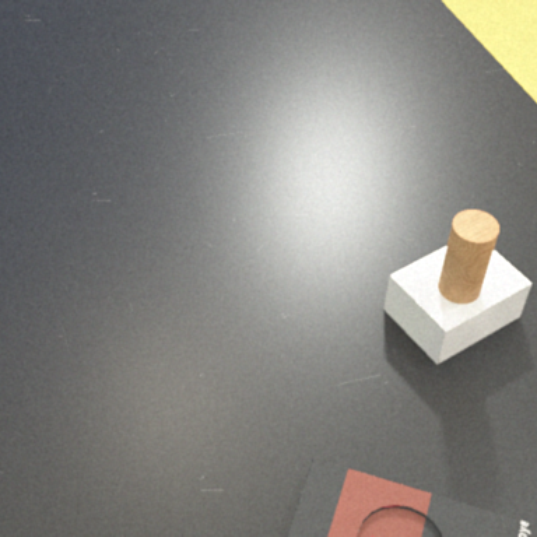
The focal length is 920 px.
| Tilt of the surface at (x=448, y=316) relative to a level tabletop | 0° |
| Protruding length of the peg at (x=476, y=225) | 2.3 in |
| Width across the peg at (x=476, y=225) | 1.1 in |
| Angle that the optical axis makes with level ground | 48° |
